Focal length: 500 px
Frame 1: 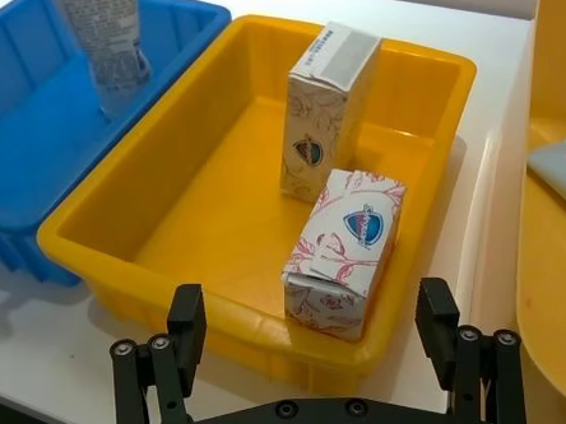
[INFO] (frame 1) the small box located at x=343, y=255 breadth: 1.3 inches
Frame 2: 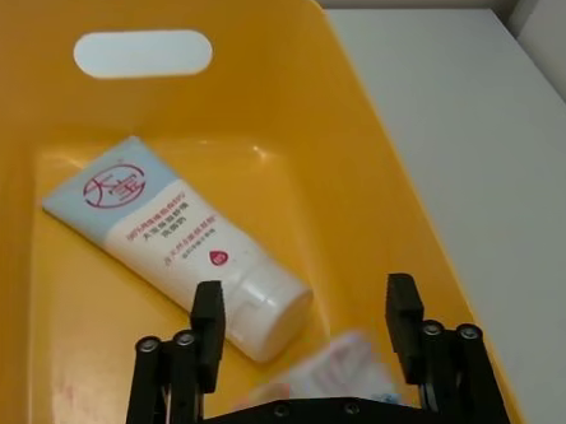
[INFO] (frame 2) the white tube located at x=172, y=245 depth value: 10.6 inches
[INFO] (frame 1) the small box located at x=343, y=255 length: 2.7 inches
